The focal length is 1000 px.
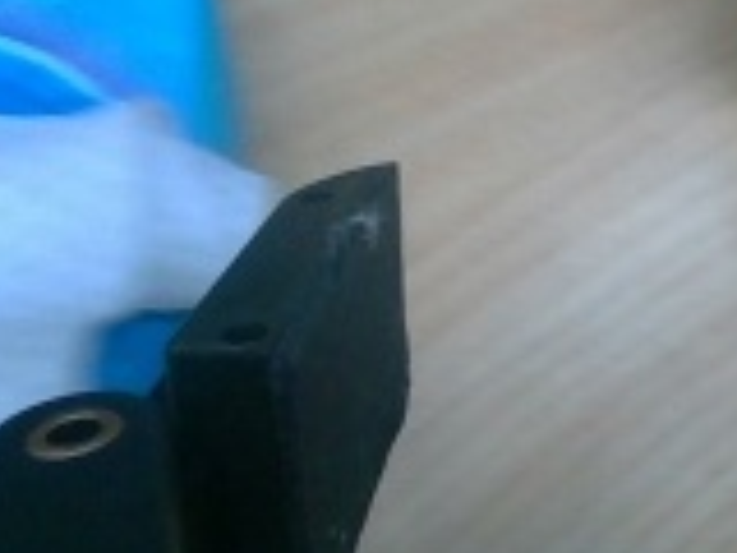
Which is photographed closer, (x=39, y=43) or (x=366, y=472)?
(x=366, y=472)

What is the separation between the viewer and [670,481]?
16.1 cm

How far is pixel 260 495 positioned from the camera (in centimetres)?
7.4

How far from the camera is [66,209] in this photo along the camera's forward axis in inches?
5.31

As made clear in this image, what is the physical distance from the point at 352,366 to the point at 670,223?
0.120 meters

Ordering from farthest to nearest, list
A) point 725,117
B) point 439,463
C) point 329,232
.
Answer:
point 725,117 > point 439,463 > point 329,232

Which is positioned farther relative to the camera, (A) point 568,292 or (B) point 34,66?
(A) point 568,292

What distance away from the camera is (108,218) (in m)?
0.134

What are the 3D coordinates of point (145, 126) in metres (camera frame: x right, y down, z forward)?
(-0.029, -0.020, 0.141)

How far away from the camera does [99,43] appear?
150mm

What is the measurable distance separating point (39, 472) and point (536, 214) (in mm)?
136

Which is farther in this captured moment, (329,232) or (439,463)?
(439,463)

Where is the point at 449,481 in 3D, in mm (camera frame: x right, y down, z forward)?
(14, 33, 166)

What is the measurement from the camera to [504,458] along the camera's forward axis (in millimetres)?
167

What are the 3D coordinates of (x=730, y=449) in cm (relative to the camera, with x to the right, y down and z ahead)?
(6.1, 2.9, 16.2)

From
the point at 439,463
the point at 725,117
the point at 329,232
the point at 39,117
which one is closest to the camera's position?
the point at 329,232

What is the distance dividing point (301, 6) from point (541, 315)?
0.096 meters

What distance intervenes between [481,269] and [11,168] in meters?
0.083

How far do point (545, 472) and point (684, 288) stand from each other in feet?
0.145

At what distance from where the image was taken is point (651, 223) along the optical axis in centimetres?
18.8

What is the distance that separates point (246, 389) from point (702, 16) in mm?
181

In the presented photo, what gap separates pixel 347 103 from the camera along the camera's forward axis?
213mm

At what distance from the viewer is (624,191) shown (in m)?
0.193
